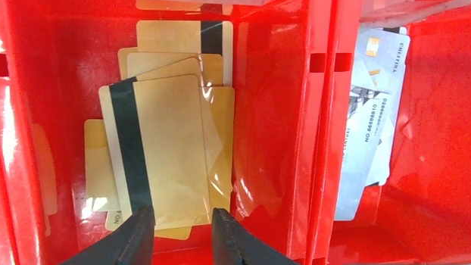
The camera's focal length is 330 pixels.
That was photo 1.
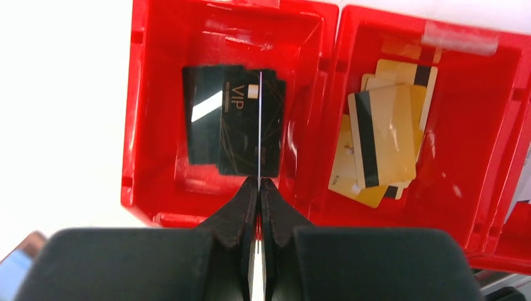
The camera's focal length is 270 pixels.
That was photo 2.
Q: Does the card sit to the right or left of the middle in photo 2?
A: right
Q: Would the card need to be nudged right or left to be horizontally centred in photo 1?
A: right
